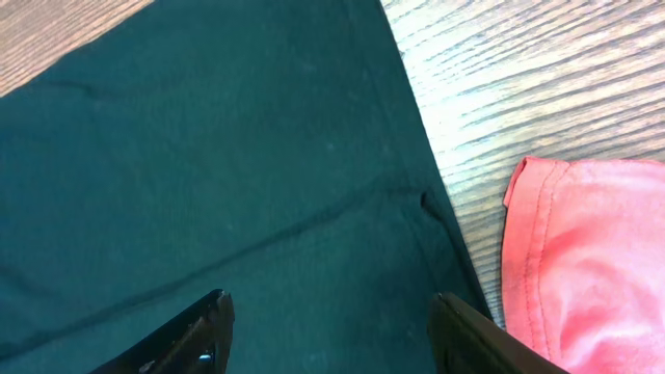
Relative to the end effector, the black garment at (218, 165) falls on the left.
Along where the gripper points, the separation between its tips and the black garment at (218, 165) is 14.3 cm.
